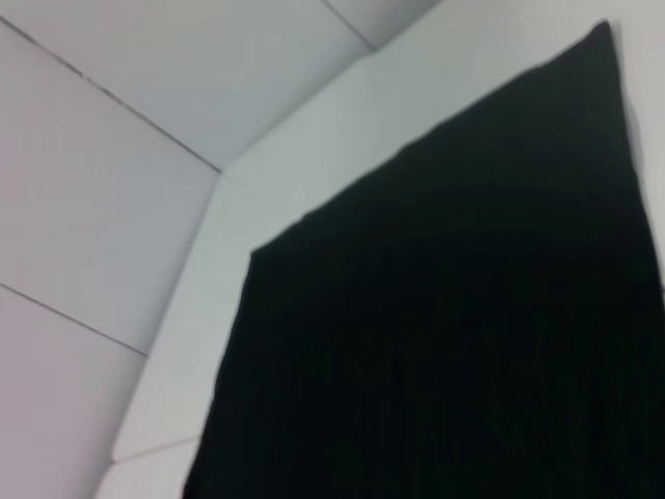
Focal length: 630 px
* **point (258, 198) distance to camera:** 1.02 m
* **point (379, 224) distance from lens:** 0.68 m
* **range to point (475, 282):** 0.51 m
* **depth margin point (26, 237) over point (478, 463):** 0.54 m
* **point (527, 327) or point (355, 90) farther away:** point (355, 90)
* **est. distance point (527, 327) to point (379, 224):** 0.26 m
